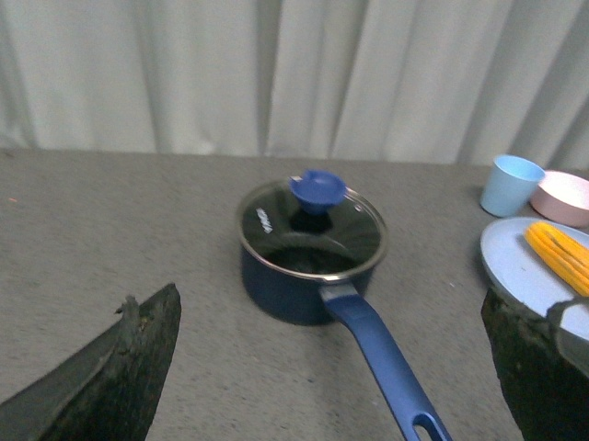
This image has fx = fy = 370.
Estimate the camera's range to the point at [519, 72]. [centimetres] 64.1 centimetres.
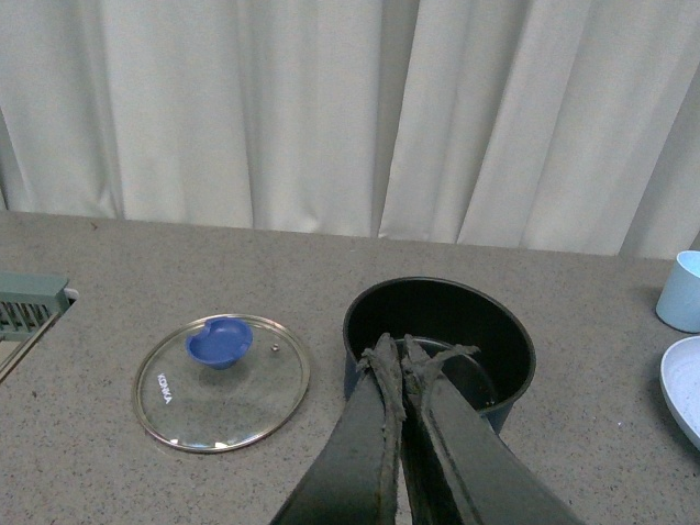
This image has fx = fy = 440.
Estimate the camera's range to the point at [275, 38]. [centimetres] 54.7 centimetres.
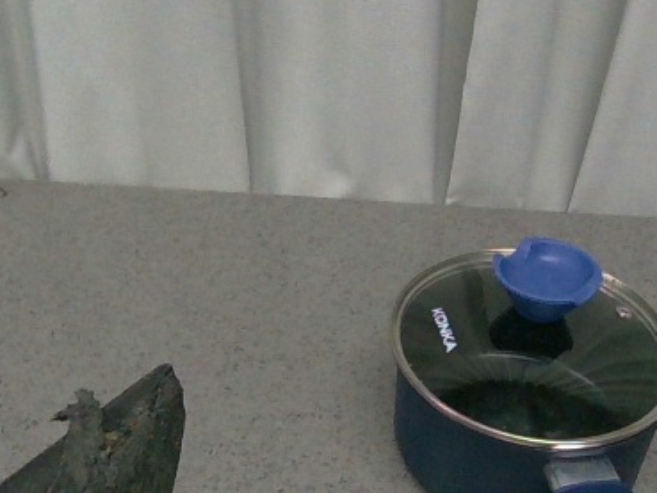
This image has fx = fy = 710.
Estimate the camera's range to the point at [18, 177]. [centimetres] 76.0 centimetres.
